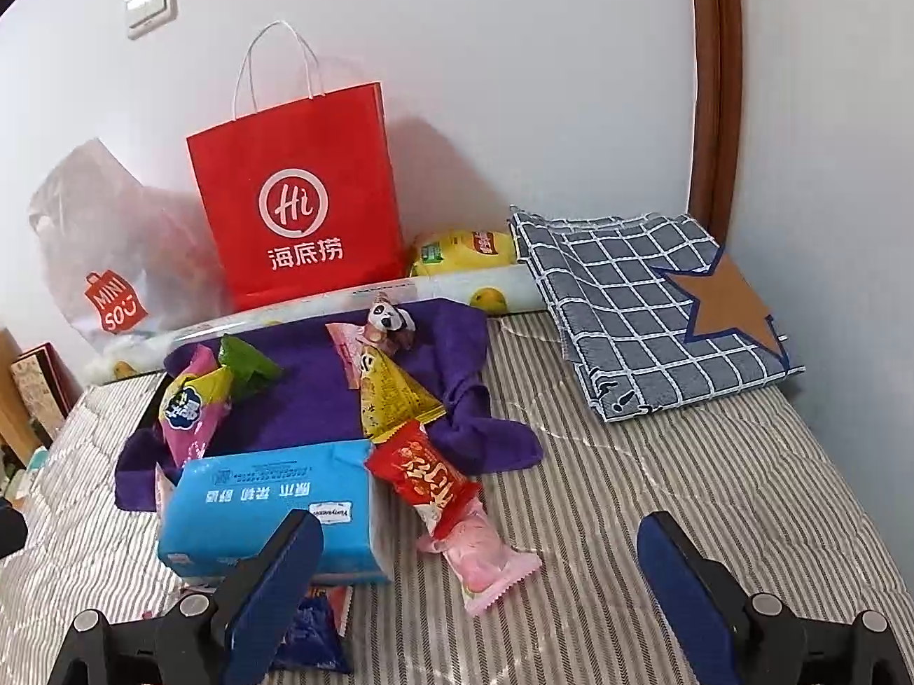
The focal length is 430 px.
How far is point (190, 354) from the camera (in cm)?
42.5
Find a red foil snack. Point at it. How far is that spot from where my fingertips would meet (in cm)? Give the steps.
Where the fingertips would meet: at (484, 516), depth ≈ 12.9 cm
Red foil snack: at (407, 459), depth ≈ 27.2 cm
Ahead = object depth - fingertip depth = 27.2 - 12.9 = 14.3 cm
Right of the fingertips ≈ -4.8 cm
Down from the fingertips ≈ 0.3 cm
Total distance = √(ahead² + right² + down²) = √(14.3² + (-4.8)² + 0.3²) = 15.1 cm
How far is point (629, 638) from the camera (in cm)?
21.9
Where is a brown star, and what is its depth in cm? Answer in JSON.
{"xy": [726, 307], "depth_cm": 42.3}
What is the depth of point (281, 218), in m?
0.42
